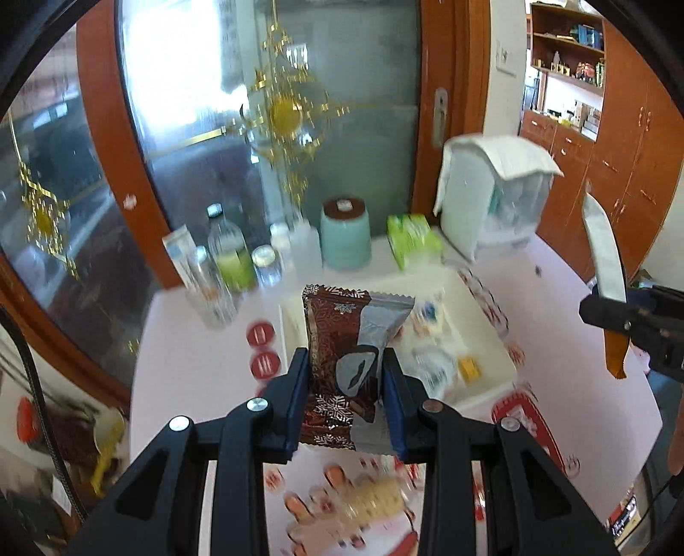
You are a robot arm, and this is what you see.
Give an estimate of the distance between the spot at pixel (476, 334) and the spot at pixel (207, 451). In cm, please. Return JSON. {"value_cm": 43.5}
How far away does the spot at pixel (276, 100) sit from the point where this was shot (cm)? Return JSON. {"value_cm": 39.0}
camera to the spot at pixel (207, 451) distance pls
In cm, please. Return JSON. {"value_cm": 6.2}
